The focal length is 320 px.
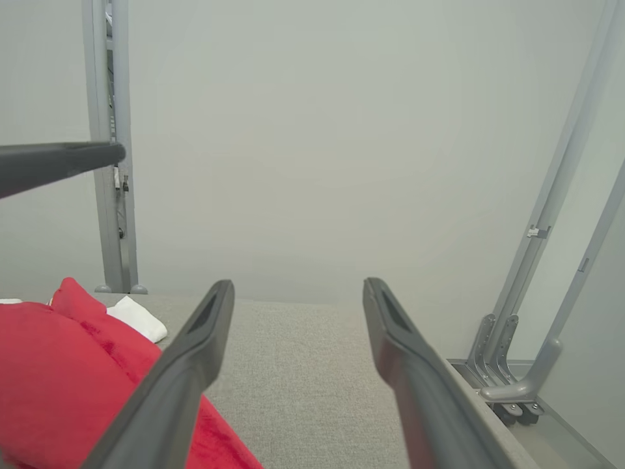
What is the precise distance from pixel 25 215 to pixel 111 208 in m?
0.181

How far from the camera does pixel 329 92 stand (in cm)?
69.1

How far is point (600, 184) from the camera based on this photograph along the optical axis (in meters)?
0.760

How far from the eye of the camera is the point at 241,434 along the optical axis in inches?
10.10

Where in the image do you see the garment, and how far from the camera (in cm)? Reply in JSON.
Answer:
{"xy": [28, 371], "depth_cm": 21.4}

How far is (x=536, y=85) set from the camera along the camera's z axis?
74.8 cm

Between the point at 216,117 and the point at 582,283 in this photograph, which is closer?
the point at 216,117

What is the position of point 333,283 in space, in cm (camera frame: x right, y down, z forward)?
(5.4, 12.7, 82.7)

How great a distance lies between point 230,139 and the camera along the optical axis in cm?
68.9

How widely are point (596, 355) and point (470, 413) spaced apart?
906 millimetres

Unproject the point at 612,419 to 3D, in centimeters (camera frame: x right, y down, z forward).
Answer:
(62.9, 38.4, 64.5)

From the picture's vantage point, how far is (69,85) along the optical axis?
603mm

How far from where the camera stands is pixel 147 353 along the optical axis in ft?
0.921

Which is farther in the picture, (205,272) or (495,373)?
(495,373)

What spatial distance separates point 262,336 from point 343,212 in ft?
1.413

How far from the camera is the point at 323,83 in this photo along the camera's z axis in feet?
2.243

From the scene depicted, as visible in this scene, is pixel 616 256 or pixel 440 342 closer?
pixel 616 256

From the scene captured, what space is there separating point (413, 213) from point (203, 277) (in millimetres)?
535
